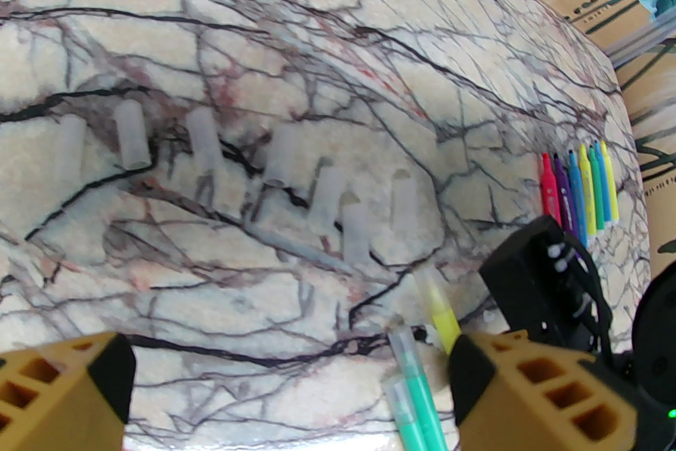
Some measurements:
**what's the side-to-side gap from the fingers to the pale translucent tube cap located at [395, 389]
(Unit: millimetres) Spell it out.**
seventy-three millimetres to the right

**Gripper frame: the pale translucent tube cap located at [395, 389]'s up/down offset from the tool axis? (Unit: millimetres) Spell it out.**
one hundred thirty-eight millimetres down

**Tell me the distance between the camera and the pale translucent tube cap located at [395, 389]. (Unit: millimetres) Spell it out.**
two hundred ten millimetres

